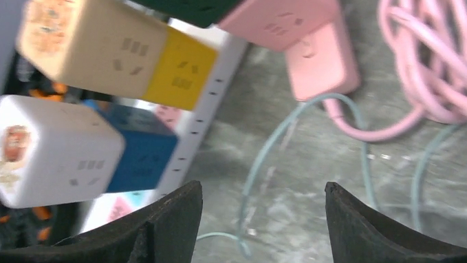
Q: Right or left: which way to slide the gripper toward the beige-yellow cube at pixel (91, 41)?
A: Left.
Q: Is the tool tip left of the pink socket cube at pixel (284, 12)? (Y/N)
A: Y.
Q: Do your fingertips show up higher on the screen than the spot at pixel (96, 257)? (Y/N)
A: Y.
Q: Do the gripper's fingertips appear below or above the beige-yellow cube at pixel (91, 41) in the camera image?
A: Below.
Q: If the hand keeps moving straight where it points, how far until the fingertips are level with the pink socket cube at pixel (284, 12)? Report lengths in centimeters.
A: ~10.4 cm.
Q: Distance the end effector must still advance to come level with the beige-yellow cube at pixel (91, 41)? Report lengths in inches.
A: ~2.8 in.
